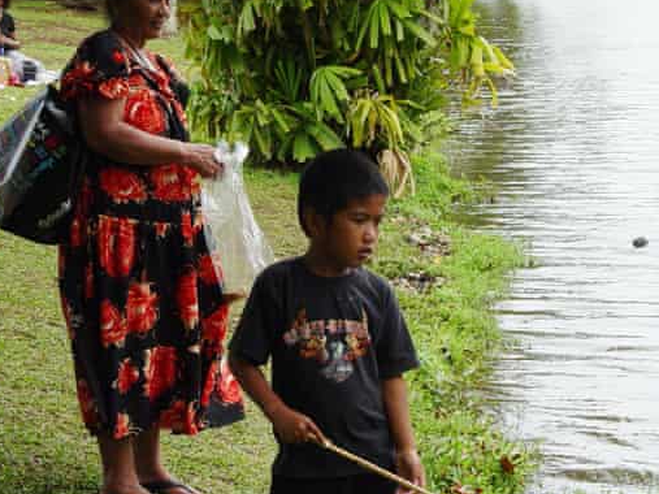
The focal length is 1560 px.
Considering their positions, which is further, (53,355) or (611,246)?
(611,246)

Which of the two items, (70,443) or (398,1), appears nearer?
(70,443)

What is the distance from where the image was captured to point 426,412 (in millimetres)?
7238

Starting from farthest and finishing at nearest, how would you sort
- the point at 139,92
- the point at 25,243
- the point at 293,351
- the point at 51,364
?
the point at 25,243
the point at 51,364
the point at 139,92
the point at 293,351

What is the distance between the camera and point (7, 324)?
751cm

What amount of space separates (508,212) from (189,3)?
3.19 m

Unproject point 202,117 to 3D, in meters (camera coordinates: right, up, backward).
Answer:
(-1.04, 1.06, -12.84)

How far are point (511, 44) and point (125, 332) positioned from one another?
91.2ft

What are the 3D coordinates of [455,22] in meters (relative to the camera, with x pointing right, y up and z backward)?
(0.99, 1.76, -12.24)

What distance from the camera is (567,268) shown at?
36.1 ft

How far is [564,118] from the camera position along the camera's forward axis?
1971 centimetres

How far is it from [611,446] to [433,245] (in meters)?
4.12

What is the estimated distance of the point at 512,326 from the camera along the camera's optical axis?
9.29m

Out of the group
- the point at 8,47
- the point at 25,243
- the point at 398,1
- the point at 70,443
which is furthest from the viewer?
the point at 8,47

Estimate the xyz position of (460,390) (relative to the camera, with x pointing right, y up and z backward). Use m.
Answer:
(0.67, -0.73, -7.94)

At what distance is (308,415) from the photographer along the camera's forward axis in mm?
3722

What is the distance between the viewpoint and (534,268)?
11.0 m

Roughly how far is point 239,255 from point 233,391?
20.1 inches

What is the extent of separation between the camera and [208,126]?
12.9 meters

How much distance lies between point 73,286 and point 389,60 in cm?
743

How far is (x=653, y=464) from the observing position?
274 inches

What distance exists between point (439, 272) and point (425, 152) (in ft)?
15.4
